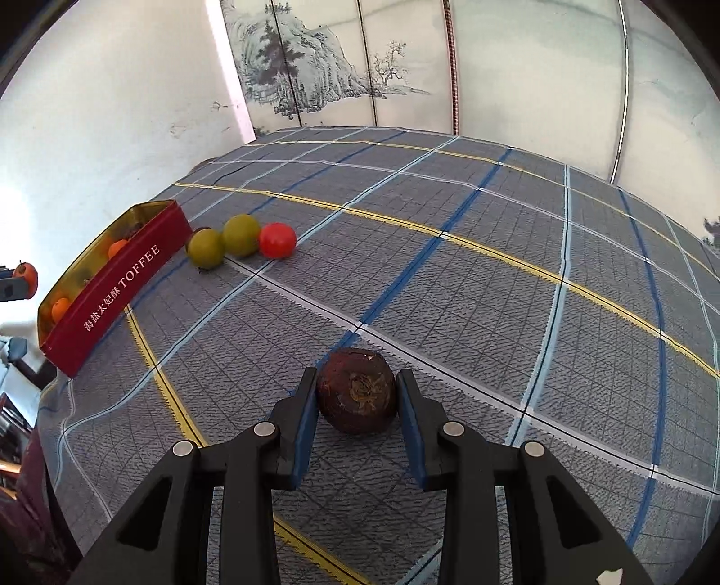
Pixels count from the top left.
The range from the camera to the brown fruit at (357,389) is 4.0 in.
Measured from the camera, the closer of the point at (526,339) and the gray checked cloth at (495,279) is the point at (526,339).
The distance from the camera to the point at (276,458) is 2.7 in.
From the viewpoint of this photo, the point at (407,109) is 32.2 in away.
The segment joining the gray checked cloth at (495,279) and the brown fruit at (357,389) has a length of 5.1 in.
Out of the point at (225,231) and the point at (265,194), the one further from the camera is the point at (265,194).
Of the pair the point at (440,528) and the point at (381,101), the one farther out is the point at (381,101).
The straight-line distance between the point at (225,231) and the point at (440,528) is 9.8 in.
